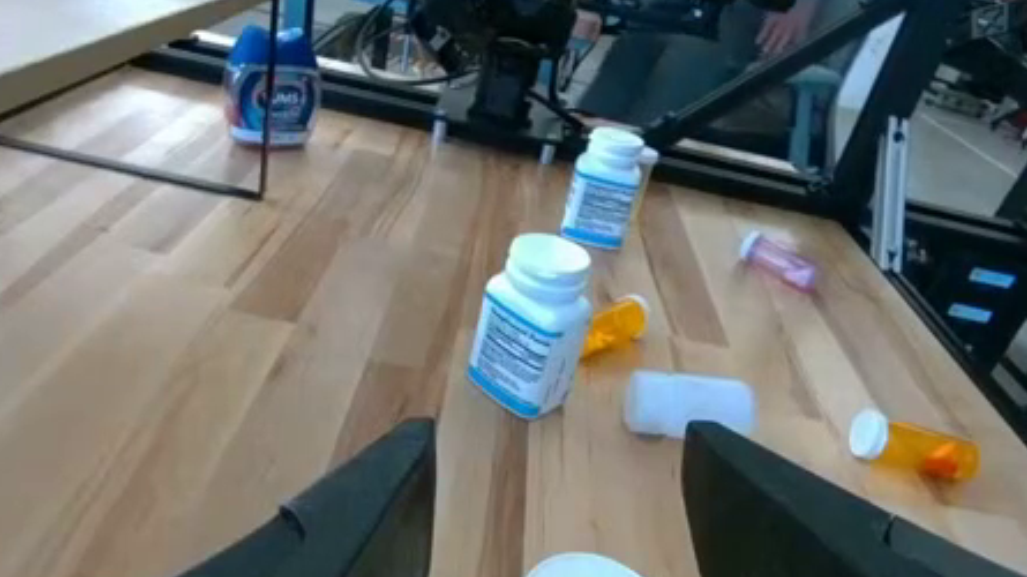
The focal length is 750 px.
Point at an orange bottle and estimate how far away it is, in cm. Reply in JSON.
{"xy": [887, 444], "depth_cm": 40.7}
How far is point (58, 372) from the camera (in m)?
0.339
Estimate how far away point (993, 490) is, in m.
0.413
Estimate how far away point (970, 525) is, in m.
0.382
